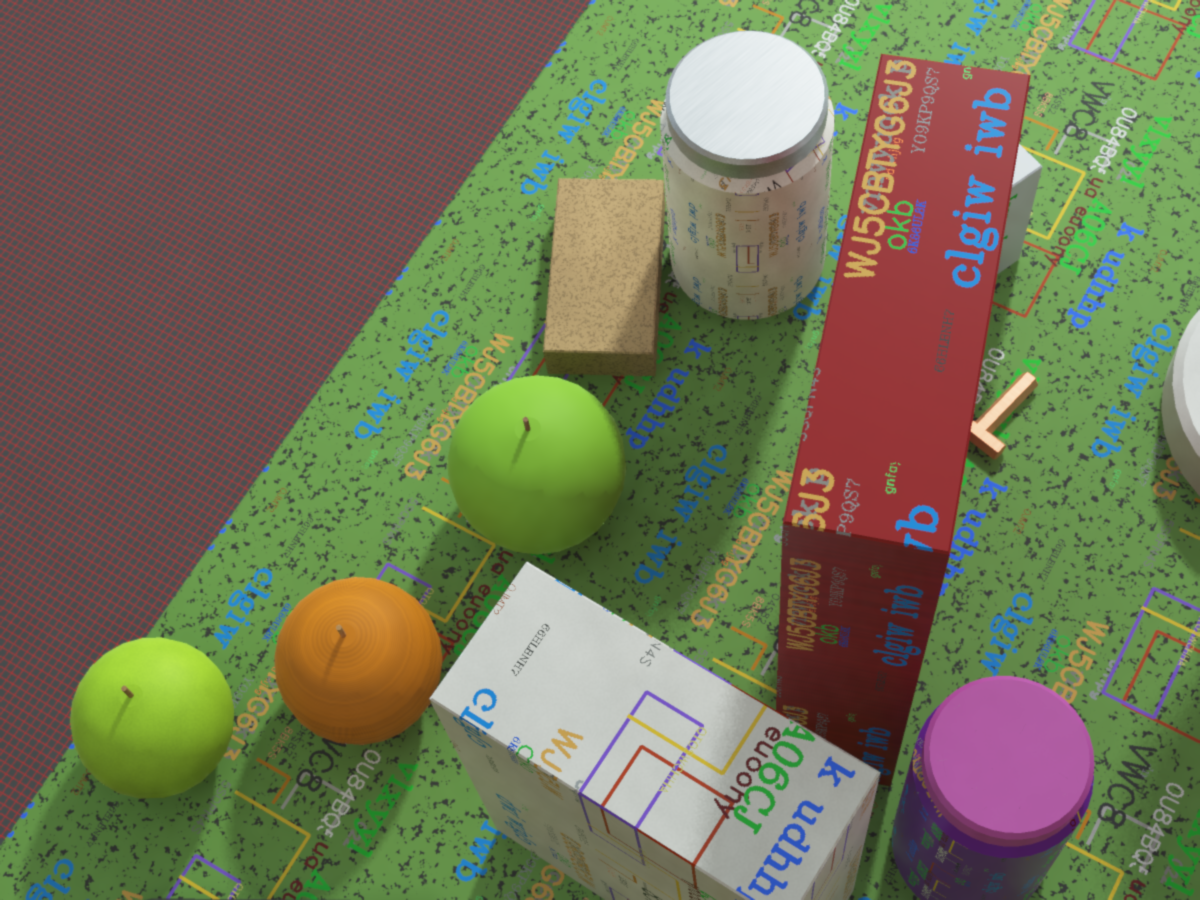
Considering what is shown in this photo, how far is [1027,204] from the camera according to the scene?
90.0 cm

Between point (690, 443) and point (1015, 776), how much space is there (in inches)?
11.13

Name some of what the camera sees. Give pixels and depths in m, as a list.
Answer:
- box (605, 277): 0.936 m
- hex key (1000, 415): 0.907 m

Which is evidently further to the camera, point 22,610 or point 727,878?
point 22,610

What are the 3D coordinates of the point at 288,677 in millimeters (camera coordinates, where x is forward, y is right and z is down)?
(825, -138, 100)

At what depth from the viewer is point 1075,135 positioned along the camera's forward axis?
0.981 metres

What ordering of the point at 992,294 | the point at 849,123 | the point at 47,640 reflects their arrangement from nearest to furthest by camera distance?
1. the point at 992,294
2. the point at 849,123
3. the point at 47,640

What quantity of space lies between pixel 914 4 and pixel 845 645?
0.470 metres

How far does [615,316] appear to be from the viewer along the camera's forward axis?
926mm

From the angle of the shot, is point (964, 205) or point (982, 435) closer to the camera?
point (964, 205)

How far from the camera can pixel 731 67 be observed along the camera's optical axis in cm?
84.2

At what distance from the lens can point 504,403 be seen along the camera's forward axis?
33.66 inches

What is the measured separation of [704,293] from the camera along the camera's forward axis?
0.932 m

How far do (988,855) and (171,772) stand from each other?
355 mm

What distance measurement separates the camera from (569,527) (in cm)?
85.4

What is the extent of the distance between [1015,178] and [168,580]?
4.086 feet

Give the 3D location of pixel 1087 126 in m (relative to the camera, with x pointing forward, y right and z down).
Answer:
(0.982, 0.256, -0.170)

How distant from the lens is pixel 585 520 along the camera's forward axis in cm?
85.7
